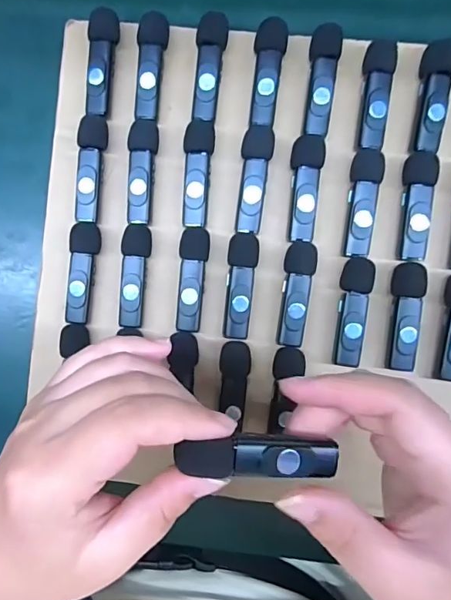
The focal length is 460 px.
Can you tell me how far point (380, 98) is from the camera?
0.963 feet

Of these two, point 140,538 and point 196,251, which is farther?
point 196,251

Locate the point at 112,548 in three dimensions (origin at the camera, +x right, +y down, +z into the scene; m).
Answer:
(-0.044, 0.096, 0.168)

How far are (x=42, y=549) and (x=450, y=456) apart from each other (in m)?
0.15

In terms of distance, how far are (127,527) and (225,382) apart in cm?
13.0

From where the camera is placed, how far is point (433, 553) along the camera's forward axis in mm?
177

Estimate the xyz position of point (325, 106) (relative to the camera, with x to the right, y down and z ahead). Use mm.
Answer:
(58, -116, 292)

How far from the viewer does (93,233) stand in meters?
0.28

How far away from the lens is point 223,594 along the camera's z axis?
298mm

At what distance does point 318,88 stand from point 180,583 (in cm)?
32.8

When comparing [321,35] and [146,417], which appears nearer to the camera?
[146,417]

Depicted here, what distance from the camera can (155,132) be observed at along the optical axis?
28.9 centimetres

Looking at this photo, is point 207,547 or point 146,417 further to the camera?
point 207,547

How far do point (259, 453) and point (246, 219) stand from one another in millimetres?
158

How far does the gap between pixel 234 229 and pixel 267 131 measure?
0.06m

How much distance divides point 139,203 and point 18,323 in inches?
4.57

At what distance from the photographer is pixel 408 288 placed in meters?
0.30

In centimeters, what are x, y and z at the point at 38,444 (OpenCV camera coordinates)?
(-6.8, 5.2, 15.6)

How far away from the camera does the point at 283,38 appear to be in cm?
29.1

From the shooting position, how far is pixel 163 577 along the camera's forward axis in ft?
0.99

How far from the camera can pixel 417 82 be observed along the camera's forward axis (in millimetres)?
305

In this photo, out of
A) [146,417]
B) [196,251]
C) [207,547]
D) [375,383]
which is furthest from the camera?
[207,547]

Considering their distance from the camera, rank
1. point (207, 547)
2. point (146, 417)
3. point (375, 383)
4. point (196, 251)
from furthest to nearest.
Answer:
point (207, 547), point (196, 251), point (375, 383), point (146, 417)
